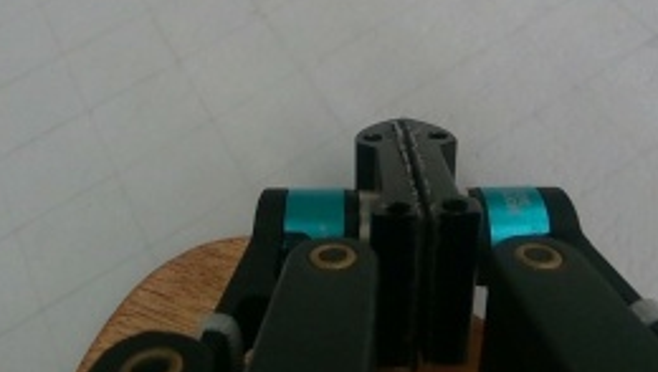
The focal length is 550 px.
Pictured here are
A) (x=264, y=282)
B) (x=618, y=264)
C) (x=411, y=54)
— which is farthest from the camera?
(x=411, y=54)

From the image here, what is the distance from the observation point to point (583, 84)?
11.5cm

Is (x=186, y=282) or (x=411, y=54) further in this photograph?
(x=411, y=54)

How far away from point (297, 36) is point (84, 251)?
67 mm

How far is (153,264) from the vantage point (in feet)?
0.371

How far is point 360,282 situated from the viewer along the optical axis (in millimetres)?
62

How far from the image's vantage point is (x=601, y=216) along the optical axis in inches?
4.09

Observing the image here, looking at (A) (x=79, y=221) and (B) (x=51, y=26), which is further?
(B) (x=51, y=26)

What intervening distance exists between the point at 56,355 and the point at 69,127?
0.167 ft

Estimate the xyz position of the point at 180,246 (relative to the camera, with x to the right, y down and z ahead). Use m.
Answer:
(-0.030, 0.012, 0.114)

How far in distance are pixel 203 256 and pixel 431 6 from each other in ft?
0.253

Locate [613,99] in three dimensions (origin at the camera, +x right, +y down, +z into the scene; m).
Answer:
(0.060, -0.018, 0.113)

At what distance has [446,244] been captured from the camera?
7.2 cm

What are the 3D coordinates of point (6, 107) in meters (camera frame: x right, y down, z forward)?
(-0.078, -0.019, 0.133)

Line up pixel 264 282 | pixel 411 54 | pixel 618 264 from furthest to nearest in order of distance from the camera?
pixel 411 54 → pixel 618 264 → pixel 264 282

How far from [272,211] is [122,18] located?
0.086 meters

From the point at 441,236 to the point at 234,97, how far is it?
0.232 ft

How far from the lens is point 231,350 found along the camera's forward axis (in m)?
0.066

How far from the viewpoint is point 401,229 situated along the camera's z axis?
0.234ft

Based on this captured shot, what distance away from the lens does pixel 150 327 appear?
0.100 metres

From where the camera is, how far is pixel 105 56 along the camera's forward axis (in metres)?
0.135

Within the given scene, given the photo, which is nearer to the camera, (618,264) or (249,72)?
(618,264)

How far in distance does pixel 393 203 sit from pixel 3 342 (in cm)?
8.6
